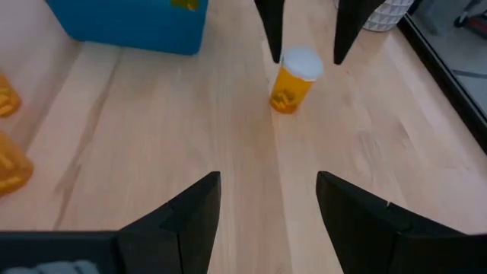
Which of the gripper's sides, left or right, faces the white cap at (301, 61) from the wrist camera's view? -> right
If a robot asked for the item further left, in the camera's view, chose wrongly, which did it take, the white cap at (301, 61) or the bottle at (16, 164)? -> the white cap
